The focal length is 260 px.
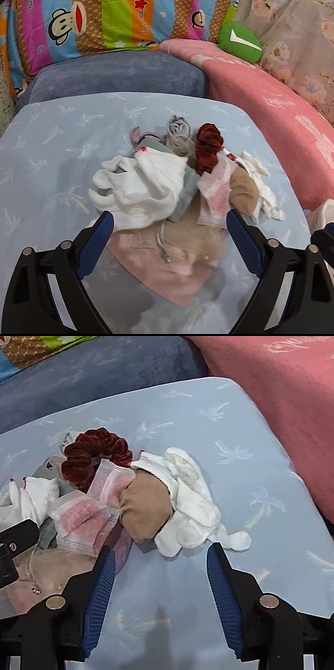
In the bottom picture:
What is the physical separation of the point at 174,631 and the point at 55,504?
5.94 inches

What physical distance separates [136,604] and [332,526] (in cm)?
38.7

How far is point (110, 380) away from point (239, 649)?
0.653 m

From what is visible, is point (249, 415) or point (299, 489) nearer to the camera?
point (299, 489)

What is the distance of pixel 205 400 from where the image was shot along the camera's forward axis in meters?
0.379

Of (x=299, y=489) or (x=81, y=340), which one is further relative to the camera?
(x=81, y=340)

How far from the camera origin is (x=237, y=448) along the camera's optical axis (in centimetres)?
30.4

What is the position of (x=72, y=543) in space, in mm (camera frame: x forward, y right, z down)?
(216, -81, 36)

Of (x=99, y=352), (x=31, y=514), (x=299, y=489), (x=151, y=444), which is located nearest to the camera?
(x=31, y=514)

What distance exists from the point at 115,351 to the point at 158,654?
0.756 meters

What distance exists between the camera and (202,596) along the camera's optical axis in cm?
20.6

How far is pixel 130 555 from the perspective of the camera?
24.2 centimetres

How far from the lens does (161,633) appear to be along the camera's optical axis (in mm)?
193

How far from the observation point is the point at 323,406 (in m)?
0.332

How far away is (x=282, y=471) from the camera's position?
270 mm

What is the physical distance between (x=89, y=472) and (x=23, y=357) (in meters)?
0.798

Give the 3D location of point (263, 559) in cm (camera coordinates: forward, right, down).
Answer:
(21.5, 8.3, 5.0)

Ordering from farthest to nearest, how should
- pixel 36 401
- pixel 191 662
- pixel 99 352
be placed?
pixel 99 352
pixel 36 401
pixel 191 662

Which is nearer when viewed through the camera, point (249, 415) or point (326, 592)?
point (326, 592)

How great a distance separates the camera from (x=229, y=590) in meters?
0.090

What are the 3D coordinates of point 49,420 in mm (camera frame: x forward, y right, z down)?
(443, -223, -154)

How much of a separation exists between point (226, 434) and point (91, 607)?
0.947 ft

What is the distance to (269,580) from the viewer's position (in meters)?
0.202
